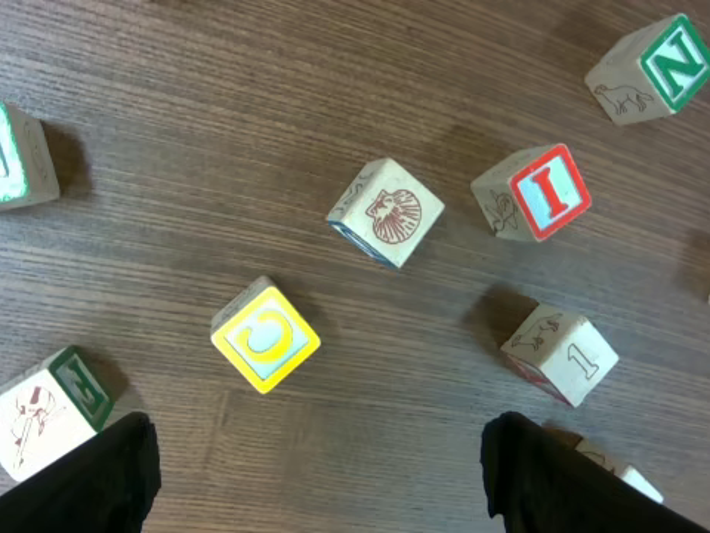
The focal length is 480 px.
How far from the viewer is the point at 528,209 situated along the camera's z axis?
7.58 inches

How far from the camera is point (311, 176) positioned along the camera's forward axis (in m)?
0.200

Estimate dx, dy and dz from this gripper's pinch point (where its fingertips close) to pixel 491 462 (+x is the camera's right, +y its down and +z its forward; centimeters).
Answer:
(3.3, 0.5, 0.3)

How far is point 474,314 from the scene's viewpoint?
22.7 cm

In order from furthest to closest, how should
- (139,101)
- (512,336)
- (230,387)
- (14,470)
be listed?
(512,336) > (230,387) > (139,101) > (14,470)

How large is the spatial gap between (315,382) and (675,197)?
0.664ft

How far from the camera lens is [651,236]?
24.8cm

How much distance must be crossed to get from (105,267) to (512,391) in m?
0.192

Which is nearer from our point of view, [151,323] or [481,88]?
[151,323]

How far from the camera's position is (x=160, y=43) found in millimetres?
178

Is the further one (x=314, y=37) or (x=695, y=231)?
(x=695, y=231)

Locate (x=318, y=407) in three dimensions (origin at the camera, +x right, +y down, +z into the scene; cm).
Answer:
(-1.6, 6.2, 21.1)

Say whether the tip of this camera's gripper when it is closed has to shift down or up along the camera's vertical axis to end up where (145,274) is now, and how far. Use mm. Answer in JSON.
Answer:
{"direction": "up", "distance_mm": 31}

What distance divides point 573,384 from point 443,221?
0.292 ft

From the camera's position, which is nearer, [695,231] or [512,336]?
[512,336]

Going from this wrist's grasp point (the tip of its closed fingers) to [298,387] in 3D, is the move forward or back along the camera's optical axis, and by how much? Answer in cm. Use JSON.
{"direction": "forward", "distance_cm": 11.3}

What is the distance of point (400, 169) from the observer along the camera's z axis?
0.178 metres

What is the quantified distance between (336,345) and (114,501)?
0.136 meters

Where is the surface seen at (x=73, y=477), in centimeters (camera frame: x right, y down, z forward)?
(-4.0, 3.0, 6.6)

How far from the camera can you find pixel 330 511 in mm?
218

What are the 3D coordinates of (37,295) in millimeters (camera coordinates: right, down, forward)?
(-121, 11, 176)

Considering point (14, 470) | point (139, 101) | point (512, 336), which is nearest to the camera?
point (14, 470)

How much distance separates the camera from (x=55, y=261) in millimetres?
176

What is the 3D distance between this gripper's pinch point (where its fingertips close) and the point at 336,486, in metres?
0.139

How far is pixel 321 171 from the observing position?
0.657 feet

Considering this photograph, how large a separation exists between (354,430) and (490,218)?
113 mm
